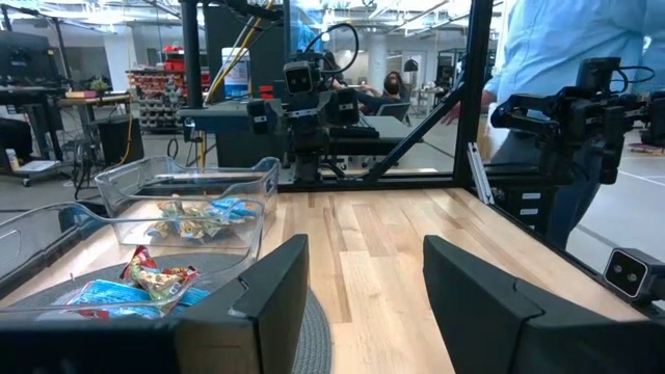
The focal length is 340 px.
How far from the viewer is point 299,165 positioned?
26.06 inches

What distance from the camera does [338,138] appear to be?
783 millimetres

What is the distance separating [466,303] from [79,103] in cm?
381.7

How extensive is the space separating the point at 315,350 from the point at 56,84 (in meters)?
4.248

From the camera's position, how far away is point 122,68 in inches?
146.58

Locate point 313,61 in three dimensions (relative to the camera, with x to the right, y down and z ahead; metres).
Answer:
(-0.037, -0.214, 0.560)

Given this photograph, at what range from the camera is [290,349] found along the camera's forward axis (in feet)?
0.268

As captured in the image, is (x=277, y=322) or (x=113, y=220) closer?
(x=277, y=322)

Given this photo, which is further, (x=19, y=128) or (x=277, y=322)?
(x=19, y=128)

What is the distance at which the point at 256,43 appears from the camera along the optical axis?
1361 mm

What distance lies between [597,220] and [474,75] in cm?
210.9

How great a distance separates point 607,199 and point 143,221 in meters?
2.764

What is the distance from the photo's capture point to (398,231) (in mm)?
465

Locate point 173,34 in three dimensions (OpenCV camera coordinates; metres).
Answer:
(-1.815, -1.737, 3.728)

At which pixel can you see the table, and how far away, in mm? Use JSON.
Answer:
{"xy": [509, 249], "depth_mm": 420}

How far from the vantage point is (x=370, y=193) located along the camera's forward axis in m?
0.590

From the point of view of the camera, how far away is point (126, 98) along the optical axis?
3.263m

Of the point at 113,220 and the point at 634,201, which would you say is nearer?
the point at 113,220
